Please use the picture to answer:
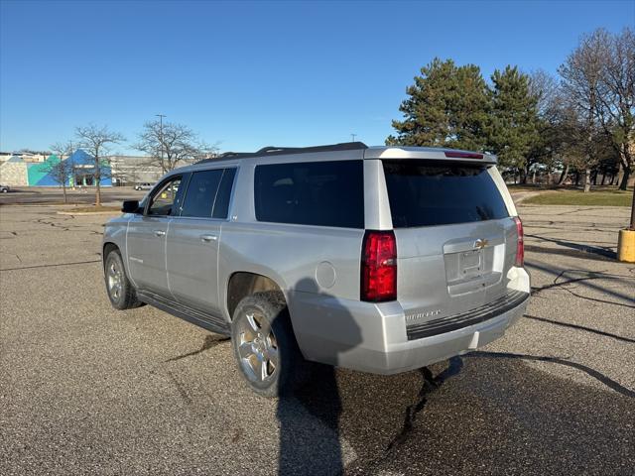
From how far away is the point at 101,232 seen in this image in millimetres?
15945

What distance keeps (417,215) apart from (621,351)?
2900mm

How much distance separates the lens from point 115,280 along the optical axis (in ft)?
19.7

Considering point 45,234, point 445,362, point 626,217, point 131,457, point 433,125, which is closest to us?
point 131,457

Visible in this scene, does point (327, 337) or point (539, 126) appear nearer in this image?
point (327, 337)

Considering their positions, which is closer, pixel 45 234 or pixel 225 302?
pixel 225 302

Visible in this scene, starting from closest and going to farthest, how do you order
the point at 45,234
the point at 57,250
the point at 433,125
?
the point at 57,250, the point at 45,234, the point at 433,125

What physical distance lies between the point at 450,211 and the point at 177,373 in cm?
264

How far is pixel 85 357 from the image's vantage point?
4.43 meters

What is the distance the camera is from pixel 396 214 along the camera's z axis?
118 inches

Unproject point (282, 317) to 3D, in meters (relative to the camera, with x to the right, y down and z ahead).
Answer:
(-0.25, 0.57, 3.41)

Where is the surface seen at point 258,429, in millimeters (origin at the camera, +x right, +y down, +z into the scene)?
(-395, 1283, 3164)

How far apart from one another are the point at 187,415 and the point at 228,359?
3.32ft

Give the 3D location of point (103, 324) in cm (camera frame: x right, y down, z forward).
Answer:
(-245, 99, 542)

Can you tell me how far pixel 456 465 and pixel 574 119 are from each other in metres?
45.9

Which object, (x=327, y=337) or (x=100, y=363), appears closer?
(x=327, y=337)

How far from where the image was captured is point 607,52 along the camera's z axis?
125ft

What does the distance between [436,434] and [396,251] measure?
126 cm

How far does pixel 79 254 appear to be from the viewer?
10805mm

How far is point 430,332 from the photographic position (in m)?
3.01

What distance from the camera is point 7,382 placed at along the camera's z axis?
3893 millimetres

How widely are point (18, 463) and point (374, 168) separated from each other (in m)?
2.78

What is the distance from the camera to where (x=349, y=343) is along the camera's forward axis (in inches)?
117
